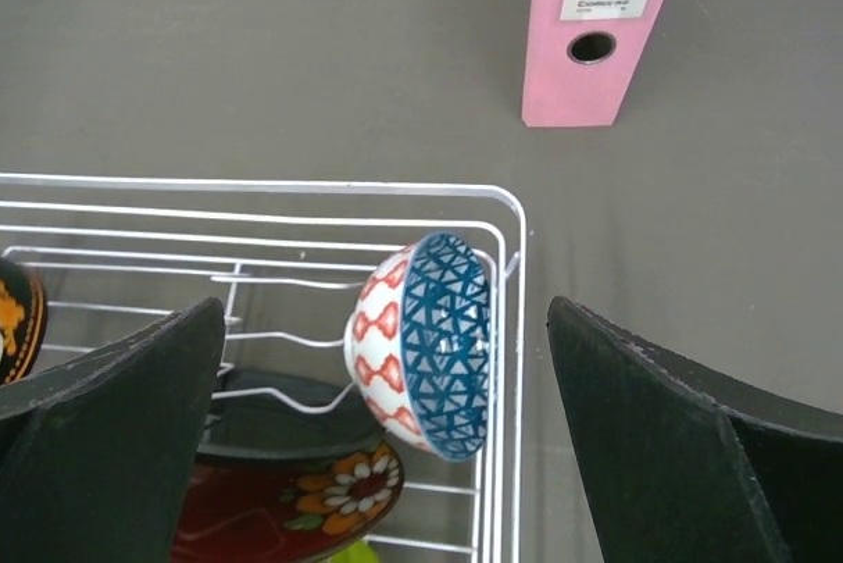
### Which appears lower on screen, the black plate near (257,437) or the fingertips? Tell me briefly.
In the picture, the black plate near (257,437) appears lower than the fingertips.

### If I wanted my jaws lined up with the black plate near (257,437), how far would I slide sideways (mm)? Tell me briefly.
60 mm left to line up with the black plate near (257,437).

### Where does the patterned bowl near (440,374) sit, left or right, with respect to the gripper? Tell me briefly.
Confirmed: right.

